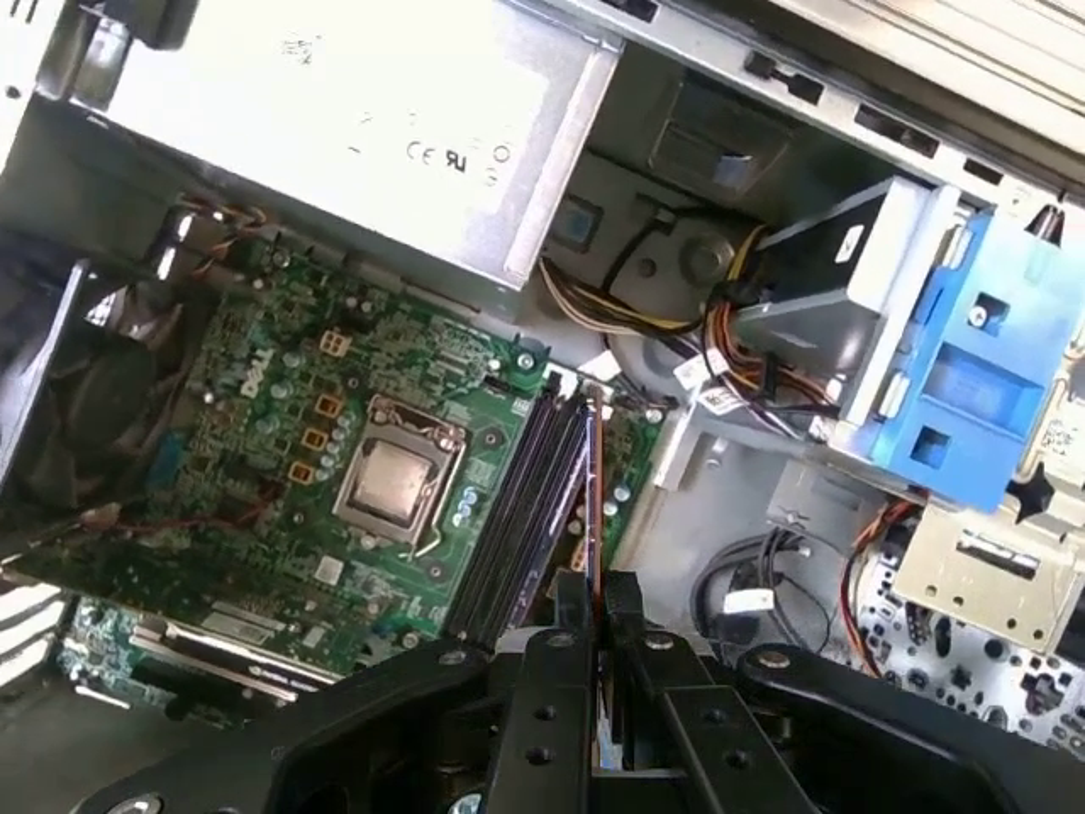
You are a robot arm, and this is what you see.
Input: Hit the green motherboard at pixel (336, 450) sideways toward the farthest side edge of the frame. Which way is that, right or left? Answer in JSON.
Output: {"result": "right"}
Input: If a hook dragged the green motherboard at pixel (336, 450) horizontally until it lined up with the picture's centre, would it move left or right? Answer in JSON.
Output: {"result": "right"}
